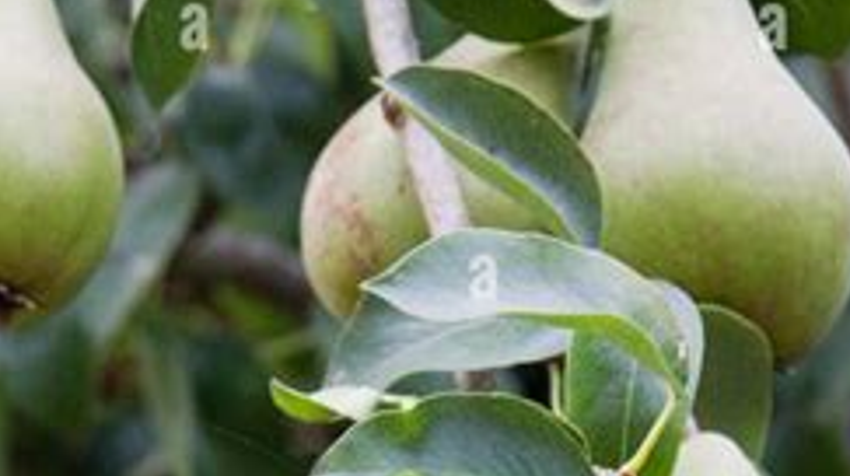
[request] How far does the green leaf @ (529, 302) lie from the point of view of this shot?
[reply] about 105.0 cm
